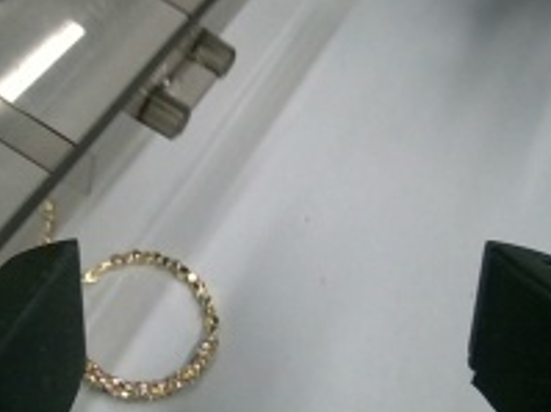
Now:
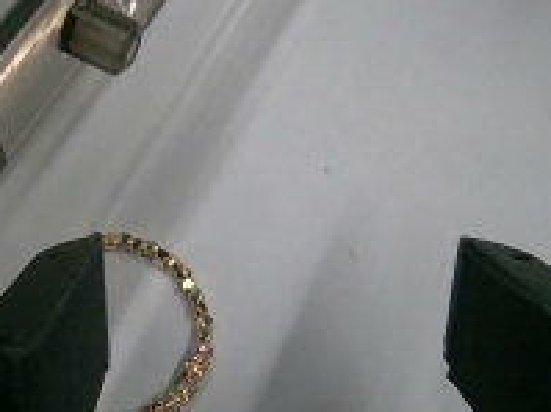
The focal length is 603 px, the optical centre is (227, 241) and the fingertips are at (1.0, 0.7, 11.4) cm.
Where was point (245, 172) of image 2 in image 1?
[246, 216]
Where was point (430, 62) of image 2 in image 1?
[387, 145]
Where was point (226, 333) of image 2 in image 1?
[229, 330]
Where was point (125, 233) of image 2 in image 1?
[157, 252]
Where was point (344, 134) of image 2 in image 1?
[322, 193]
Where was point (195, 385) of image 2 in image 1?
[204, 365]
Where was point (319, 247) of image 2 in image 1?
[301, 274]
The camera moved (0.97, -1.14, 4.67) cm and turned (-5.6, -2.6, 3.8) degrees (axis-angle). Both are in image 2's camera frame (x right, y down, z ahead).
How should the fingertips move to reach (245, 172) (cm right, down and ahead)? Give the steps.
In image 1: (246, 216)
Lens distortion: small
Corrected for the turn = (246, 216) rotated by (5.6, 2.6, -3.8) degrees = (270, 154)
Shift in x = 270 - 245 = 25 px
Pixels from centre = 270 - 227 = 43 px
Depth = (focal length · move right - pixels from centre · move ahead) / shift = (603 · 0.97 - 43 · 4.67) / 25 = (584.91 - 200.81) / 25 = 384.1 / 25 = 15.4 cm
Right of the camera = (x - centre x) · depth / focal length = (245 - 227) · 15.4 / 603 = 0.5 cm
Down from the camera = (y - centre y) · depth / focal length = (172 - 241) · 15.4 / 603 = -1.8 cm
From the fingertips = (right, down, depth) - fingertips = (0.5, -1.8, 15.4) - (1.0, 0.7, 11.4) = (-0.5, -2.5, 4.0) cm
Between the fingers? no
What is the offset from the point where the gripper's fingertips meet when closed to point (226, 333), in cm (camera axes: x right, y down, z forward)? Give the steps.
In image 1: (229, 330)
Lens distortion: small
Corrected for the turn = (229, 330) rotated by (5.6, 2.6, -3.8) degrees = (260, 269)
Shift in y = 269 - 333 = -64 px
Pixels from centre = 269 - 241 = 28 px
Depth = (focal length · move down - pixels from centre · move ahead) / shift = (603 · (-1.14) - 28 · 4.67) / (-64) = (-687.42 - 130.76) / (-64) = -818.18 / (-64) = 12.8 cm
Right of the camera = (x - centre x) · depth / focal length = (226 - 227) · 12.8 / 603 = 0.0 cm
Down from the camera = (y - centre y) · depth / focal length = (333 - 241) · 12.8 / 603 = 2.0 cm
From the fingertips = (right, down, depth) - fingertips = (0.0, 2.0, 12.8) - (1.0, 0.7, 11.4) = (-1.0, 1.3, 1.4) cm
Between the fingers? maybe
